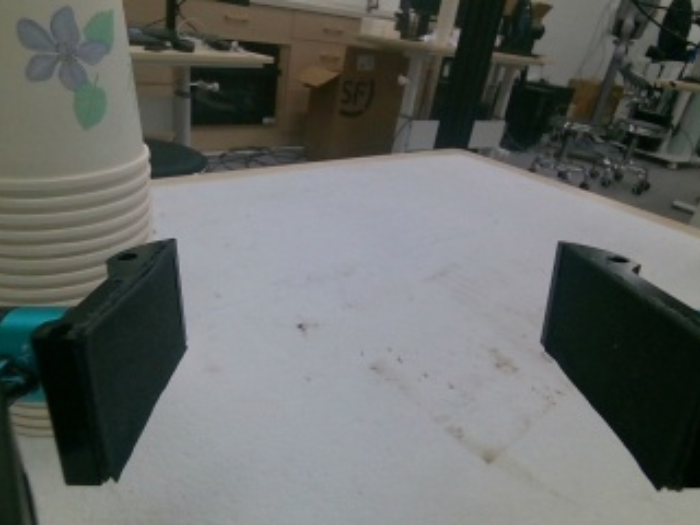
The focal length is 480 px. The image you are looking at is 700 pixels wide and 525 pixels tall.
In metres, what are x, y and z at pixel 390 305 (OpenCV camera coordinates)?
(0.026, 0.027, 0.309)

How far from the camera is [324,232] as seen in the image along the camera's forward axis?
39.4cm

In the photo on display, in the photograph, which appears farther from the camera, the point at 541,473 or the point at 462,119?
the point at 462,119

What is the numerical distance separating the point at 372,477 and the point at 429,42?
8.072 ft

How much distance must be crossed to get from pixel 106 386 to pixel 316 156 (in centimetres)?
276.2

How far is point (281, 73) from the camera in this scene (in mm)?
2721

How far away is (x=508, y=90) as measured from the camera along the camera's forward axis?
106.22 inches

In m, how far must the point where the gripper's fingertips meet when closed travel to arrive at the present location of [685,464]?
0.066

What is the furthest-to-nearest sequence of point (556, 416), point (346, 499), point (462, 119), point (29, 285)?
point (462, 119), point (556, 416), point (346, 499), point (29, 285)

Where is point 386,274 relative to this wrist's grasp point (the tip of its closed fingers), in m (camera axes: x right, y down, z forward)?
(0.022, 0.003, 0.235)

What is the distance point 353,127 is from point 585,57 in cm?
274.3

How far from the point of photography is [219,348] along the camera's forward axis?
0.790ft

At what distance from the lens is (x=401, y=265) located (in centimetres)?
36.4

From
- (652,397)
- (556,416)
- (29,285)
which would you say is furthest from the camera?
(556,416)

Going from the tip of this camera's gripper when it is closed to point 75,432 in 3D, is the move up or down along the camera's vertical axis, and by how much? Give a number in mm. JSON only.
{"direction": "down", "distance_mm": 18}

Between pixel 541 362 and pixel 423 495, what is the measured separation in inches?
5.12

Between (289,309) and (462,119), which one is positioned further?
(462,119)

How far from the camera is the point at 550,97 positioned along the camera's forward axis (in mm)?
3664

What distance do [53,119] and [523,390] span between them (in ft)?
0.794

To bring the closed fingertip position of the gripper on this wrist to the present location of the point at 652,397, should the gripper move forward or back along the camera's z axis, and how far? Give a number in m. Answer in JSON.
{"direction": "back", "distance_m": 0.037}

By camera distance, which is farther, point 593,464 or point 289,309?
point 289,309

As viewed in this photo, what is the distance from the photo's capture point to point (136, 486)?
0.165 m

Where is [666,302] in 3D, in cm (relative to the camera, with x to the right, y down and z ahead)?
(4.9, 0.6, 7.6)

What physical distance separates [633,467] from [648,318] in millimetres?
182

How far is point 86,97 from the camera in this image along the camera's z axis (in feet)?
0.456

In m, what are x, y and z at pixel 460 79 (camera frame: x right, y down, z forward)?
(0.324, -0.539, 1.413)

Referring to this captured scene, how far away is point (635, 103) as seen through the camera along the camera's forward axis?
12.502 ft
